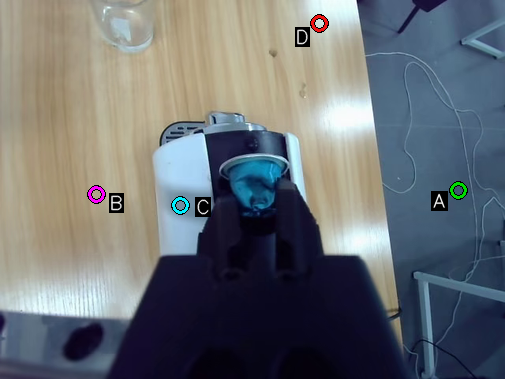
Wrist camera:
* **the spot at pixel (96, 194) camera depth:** 285 mm
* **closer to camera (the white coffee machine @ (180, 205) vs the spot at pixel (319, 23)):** the white coffee machine @ (180, 205)
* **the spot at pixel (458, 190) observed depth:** 1865 mm
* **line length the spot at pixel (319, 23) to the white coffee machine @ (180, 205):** 483 mm
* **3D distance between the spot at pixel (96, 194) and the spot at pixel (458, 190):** 2396 mm
